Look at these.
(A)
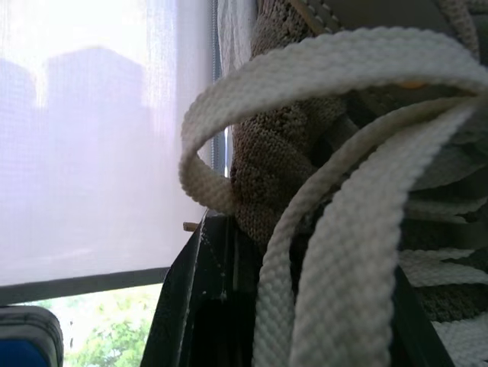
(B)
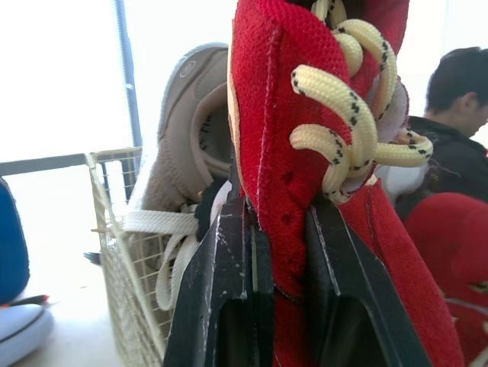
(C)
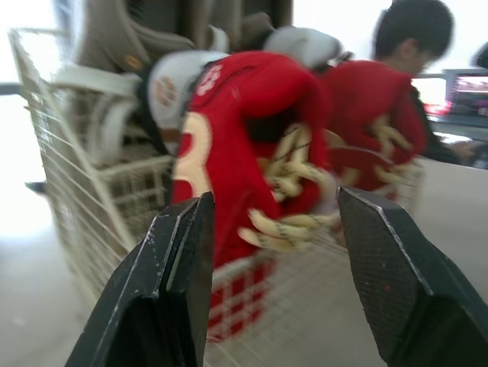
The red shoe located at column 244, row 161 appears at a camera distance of 12 centimeters.
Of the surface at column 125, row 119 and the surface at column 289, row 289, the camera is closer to the surface at column 125, row 119.
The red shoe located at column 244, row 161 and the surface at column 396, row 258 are 7 centimeters apart.
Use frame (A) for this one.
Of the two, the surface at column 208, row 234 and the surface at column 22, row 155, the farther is the surface at column 22, row 155.
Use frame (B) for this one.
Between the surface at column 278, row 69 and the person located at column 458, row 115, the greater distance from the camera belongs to the person located at column 458, row 115.
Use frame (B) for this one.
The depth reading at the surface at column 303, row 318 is 7 centimeters.
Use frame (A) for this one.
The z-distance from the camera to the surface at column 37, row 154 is 47 centimeters.
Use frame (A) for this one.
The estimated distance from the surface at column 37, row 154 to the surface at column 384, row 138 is 54 centimeters.
